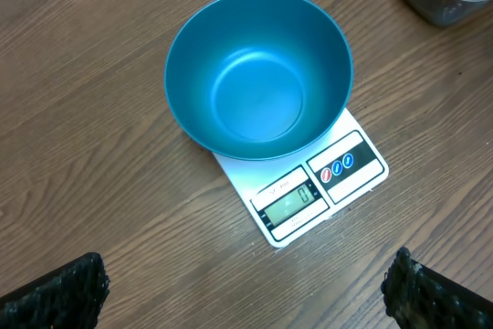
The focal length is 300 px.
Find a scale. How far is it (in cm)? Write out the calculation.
Position in the image: (296, 187)
Endpoints: (244, 203), (361, 128)
Span in the image = sqrt((361 - 244)^2 + (203 - 128)^2) = 139 px
Physical span: about 15.2 cm
Distance from the camera = focal length * physical span / span in the image = 300 * 15.2 / 139 = 32.8 cm
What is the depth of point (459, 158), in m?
0.330
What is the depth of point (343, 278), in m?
0.309
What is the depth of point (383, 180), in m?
0.330
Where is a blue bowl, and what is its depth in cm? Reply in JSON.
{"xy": [259, 68], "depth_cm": 33.4}
